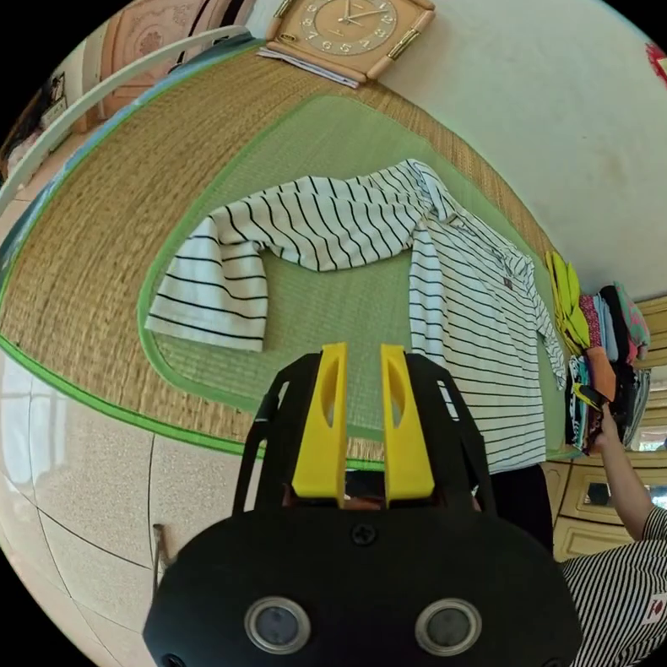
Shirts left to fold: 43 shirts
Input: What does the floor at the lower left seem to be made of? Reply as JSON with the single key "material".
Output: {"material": "tile"}
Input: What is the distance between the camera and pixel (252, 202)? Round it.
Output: around 28 cm
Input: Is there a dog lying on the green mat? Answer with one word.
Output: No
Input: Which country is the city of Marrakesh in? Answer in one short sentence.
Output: Marrakesh is in Morocco.
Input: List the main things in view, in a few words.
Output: Striped shirt, mats, clock, folded clothes, gripper, person's arm
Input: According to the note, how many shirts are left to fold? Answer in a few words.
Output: 43 shirts
